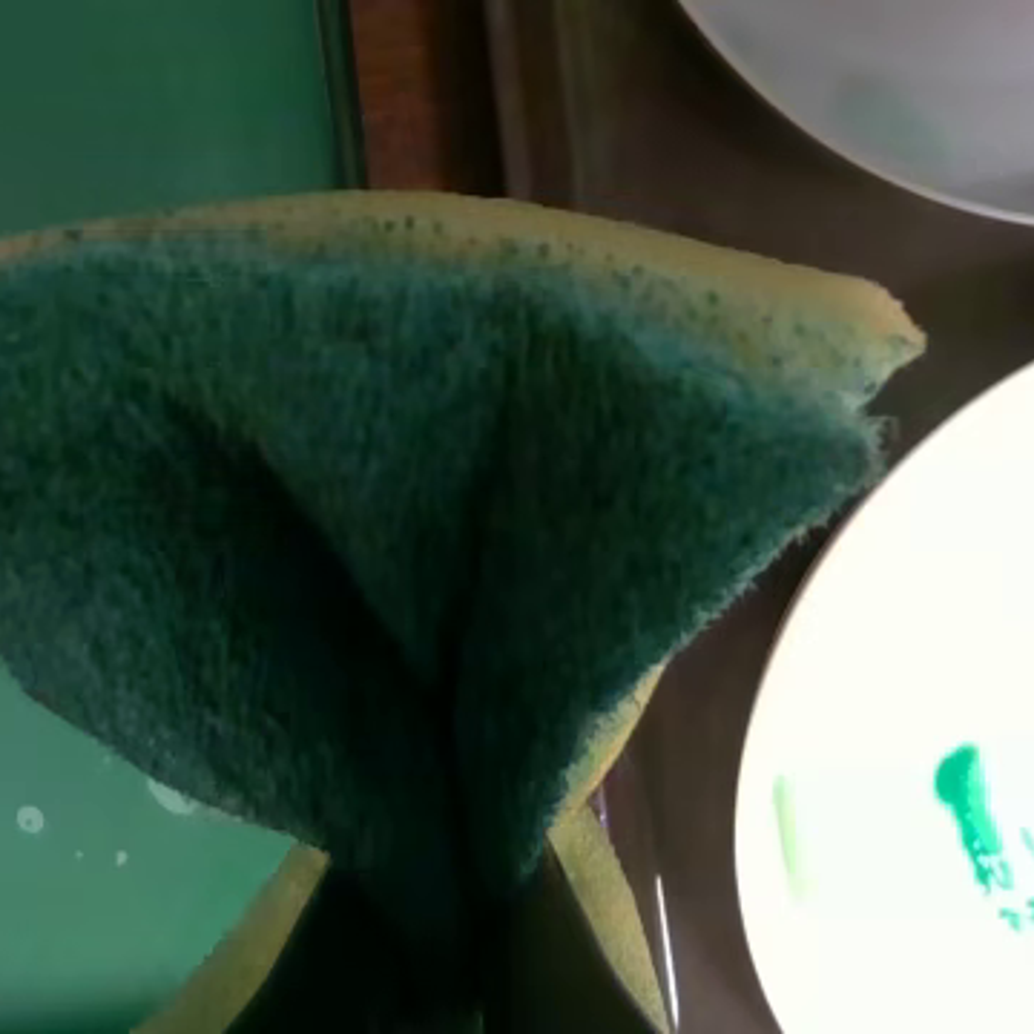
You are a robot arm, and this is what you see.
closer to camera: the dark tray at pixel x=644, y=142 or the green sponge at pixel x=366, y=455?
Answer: the green sponge
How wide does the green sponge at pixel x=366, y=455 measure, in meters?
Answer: 0.050 meters
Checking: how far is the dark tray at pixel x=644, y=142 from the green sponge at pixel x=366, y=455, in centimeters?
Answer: 13.7 centimeters
